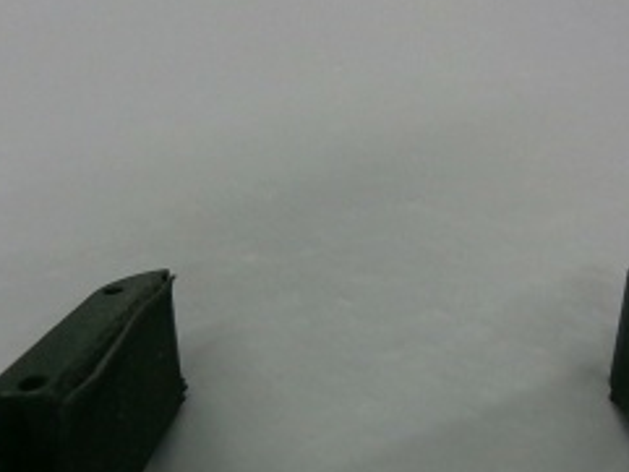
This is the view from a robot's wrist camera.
Say the depth of the surface at [356, 76]. Answer in millimetres. Roughly is fine. Leave out the unit. 143
depth from camera for the surface at [575, 147]
Answer in millimetres. Roughly is fine. Leave out the unit. 128
Which is nearer to us in this shot, the surface at [593, 199] or the surface at [129, 465]? surface at [129, 465]
Between the surface at [559, 209] and the surface at [144, 92], which is further from where the shot was taken? surface at [144, 92]
Camera-to-surface at [536, 123] range (millimetres)? Roughly is fine. Leave out the unit. 133
